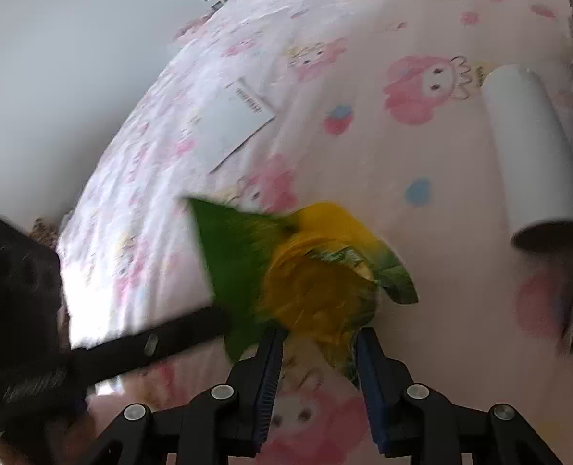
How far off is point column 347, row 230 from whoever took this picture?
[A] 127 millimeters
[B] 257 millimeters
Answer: A
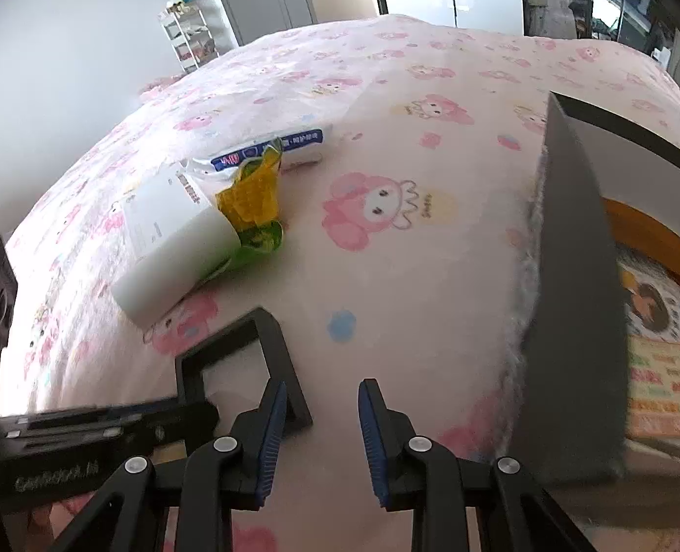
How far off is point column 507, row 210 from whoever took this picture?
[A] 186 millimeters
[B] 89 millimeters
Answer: A
